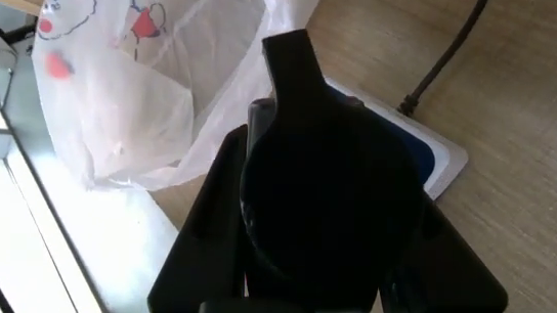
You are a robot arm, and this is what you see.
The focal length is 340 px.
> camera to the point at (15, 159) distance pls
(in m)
About 2.31 m.
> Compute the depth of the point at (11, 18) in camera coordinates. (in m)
About 2.00 m.
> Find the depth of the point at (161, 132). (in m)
About 0.35 m.
